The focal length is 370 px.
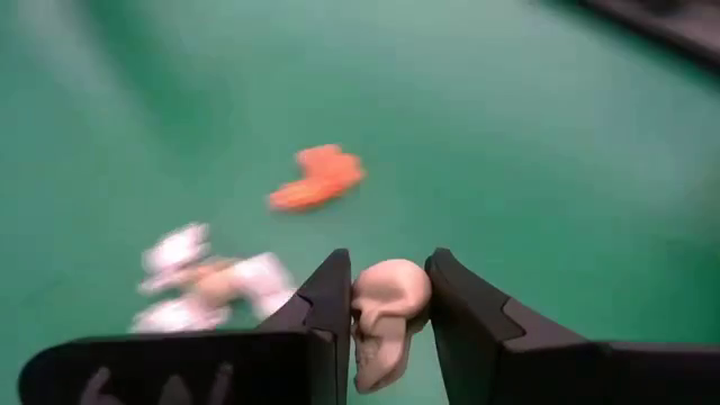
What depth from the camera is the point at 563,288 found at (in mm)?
223

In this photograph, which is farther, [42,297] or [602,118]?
[602,118]

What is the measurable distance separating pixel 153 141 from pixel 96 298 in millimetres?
112

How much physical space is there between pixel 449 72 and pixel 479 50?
0.191ft

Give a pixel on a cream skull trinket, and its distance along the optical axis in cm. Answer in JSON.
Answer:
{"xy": [385, 316], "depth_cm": 8.3}

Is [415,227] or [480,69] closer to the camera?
[415,227]

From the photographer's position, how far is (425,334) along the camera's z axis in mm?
196

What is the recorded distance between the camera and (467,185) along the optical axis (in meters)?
0.26

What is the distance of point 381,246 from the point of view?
0.741 feet

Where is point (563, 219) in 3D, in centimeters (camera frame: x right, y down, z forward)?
(14.0, 1.2, 25.5)

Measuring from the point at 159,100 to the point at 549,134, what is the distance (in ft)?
1.03

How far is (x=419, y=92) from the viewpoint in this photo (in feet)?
1.04

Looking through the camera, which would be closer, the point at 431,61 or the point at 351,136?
the point at 351,136

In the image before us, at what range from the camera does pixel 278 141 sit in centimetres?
26.5

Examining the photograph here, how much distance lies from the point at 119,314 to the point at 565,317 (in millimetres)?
246

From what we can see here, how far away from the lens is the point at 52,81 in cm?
26.9

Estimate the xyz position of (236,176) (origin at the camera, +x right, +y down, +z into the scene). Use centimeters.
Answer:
(-8.5, -1.8, 24.4)

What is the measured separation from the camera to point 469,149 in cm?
28.5
